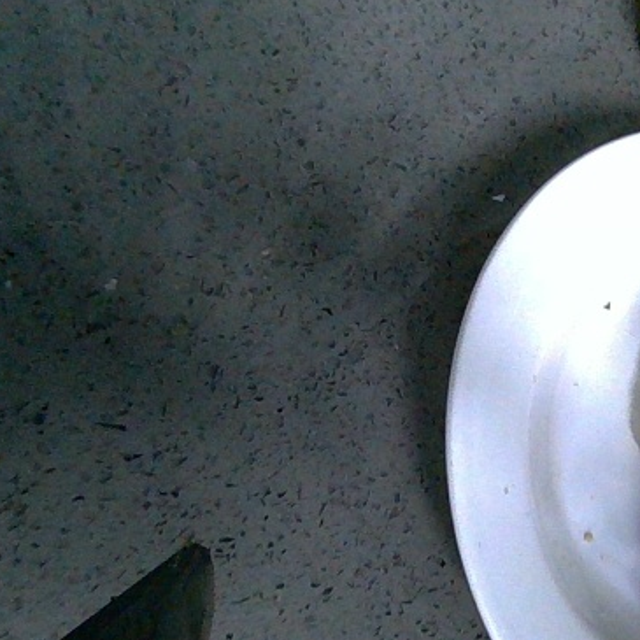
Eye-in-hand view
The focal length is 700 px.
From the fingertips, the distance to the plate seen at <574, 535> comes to 0.118 m.
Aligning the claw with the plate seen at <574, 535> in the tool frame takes 0.036 m to the right and 0.067 m down.
